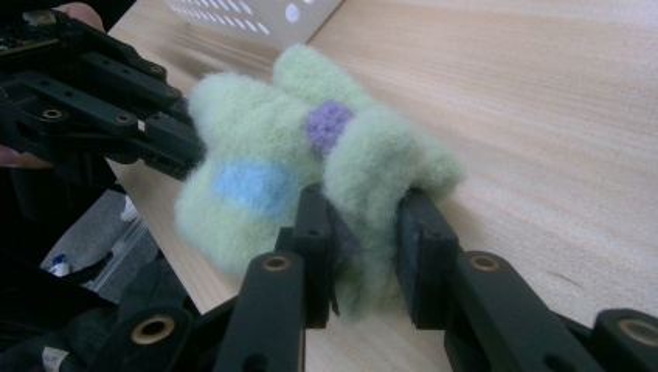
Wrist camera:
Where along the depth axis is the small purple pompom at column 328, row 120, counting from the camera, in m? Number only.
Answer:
0.091
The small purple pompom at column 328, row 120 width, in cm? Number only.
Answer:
1.1
